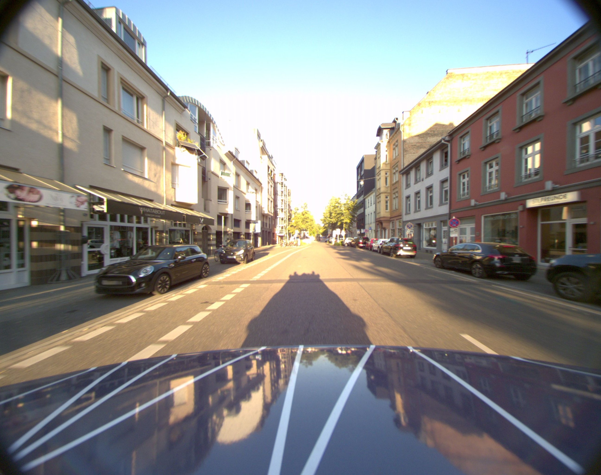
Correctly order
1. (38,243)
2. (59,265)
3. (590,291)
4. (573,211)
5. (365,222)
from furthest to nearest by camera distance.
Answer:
(365,222) → (573,211) → (59,265) → (38,243) → (590,291)

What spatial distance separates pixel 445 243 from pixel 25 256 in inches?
935

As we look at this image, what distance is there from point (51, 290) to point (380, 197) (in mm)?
33139

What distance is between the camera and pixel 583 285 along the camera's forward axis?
5151 mm

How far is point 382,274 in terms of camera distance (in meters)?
9.44

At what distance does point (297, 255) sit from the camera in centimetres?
1925

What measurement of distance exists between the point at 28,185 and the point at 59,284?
3354 mm

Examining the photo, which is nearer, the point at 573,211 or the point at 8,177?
the point at 8,177

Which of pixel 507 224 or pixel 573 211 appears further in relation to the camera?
pixel 507 224

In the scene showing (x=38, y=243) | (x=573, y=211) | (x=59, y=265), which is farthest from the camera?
(x=573, y=211)

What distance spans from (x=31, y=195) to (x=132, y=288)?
397 cm

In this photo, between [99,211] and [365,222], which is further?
[365,222]

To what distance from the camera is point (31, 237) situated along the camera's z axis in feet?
22.6

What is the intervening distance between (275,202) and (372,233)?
872 inches

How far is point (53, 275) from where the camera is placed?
737 centimetres

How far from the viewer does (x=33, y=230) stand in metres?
6.90

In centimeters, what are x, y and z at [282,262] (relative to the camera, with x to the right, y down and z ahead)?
(-138, 156, 1482)

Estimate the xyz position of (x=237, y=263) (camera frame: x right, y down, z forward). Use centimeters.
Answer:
(-400, 149, 1310)

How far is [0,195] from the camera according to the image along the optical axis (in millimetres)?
5276

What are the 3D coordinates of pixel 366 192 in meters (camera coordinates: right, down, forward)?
(14.11, -10.36, 46.34)

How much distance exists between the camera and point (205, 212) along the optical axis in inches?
689

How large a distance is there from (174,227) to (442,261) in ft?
52.8

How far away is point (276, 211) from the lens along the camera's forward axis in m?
49.2
